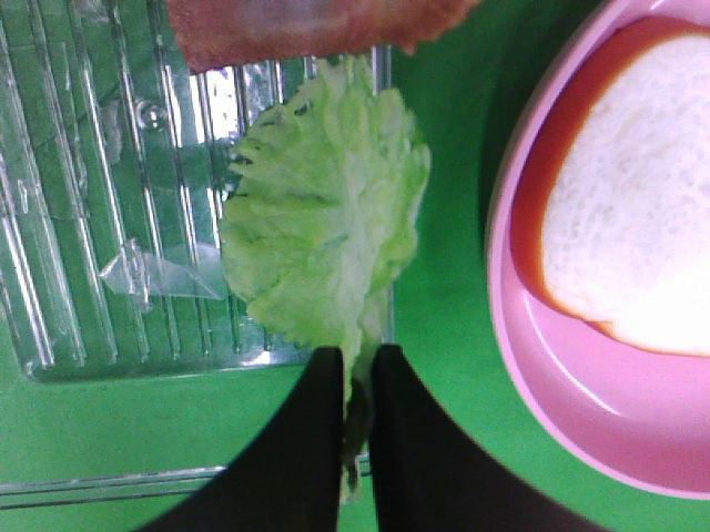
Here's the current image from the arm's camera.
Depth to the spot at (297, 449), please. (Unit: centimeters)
7.8 cm

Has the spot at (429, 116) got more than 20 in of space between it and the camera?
no

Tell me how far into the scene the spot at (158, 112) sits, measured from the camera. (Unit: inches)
6.6 in

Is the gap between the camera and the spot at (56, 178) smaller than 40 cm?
yes

